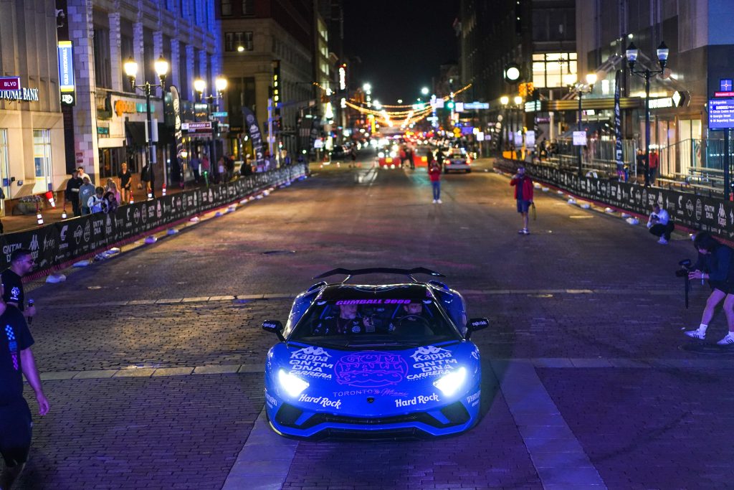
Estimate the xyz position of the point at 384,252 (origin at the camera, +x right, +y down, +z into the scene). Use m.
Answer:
(0.41, 0.17, 22.25)

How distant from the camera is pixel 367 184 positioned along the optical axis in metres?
53.9

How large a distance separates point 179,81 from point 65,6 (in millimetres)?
20425

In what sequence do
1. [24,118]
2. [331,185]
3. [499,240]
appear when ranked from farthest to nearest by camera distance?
1. [331,185]
2. [24,118]
3. [499,240]

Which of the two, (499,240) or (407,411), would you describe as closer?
(407,411)

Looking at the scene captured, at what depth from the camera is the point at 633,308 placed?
14.7 meters

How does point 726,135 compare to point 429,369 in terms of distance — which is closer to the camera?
point 429,369

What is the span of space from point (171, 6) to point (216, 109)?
38.2 ft

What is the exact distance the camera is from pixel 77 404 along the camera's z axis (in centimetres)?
982

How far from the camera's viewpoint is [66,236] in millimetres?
21750

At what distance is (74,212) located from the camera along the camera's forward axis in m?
33.0

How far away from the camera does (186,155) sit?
5869cm

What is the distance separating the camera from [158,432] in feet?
28.6

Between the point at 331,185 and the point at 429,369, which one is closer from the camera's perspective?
the point at 429,369

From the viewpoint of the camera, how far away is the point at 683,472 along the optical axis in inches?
289

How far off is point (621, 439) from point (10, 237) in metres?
14.2

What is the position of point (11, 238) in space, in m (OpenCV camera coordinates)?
(-7.02, -0.13, 18.92)

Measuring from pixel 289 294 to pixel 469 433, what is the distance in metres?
8.51

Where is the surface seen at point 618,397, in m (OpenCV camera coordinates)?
(2.53, 1.53, 9.62)

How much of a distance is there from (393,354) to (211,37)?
213 feet

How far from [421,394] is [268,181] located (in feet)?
151

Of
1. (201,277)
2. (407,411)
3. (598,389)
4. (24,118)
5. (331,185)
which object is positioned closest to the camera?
(407,411)

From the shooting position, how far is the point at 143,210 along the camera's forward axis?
28.2m
